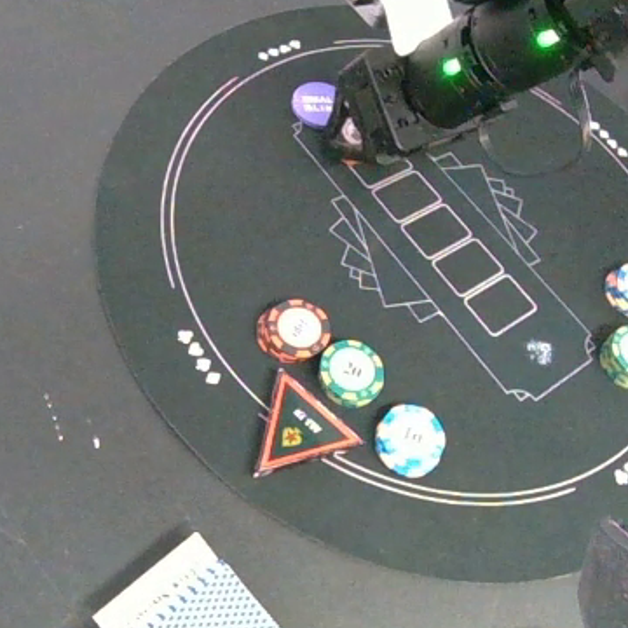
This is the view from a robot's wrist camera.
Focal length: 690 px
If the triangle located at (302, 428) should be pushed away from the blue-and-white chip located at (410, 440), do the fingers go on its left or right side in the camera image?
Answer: right
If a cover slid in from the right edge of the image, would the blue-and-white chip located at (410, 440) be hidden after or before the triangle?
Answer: before
